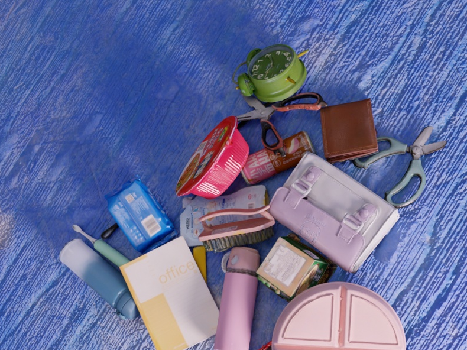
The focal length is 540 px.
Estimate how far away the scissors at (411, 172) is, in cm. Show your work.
Edges: (384, 198), (446, 142)
Real size across the line of sight: about 15.6 cm
Size in pixels = sqrt((446 - 384)^2 + (198 - 142)^2) = 84 px
Depth = focal length * real size / size in pixels = 540 * 15.6 / 84 = 100.3 cm
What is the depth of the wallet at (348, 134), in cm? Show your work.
Edges: (343, 103), (352, 159)
Real size across the line of sight: about 10.9 cm
Size in pixels = sqrt((352 - 343)^2 + (159 - 103)^2) = 57 px
Depth = focal length * real size / size in pixels = 540 * 10.9 / 57 = 103.3 cm
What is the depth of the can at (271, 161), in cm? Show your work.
Edges: (241, 174), (311, 142)
Real size across the line of sight: about 15.2 cm
Size in pixels = sqrt((311 - 241)^2 + (174 - 142)^2) = 77 px
Depth = focal length * real size / size in pixels = 540 * 15.2 / 77 = 106.6 cm
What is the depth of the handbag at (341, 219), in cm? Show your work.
Edges: (287, 178), (378, 244)
Real size across the line of sight: about 20.6 cm
Size in pixels = sqrt((378 - 287)^2 + (244 - 178)^2) = 112 px
Depth = focal length * real size / size in pixels = 540 * 20.6 / 112 = 99.3 cm
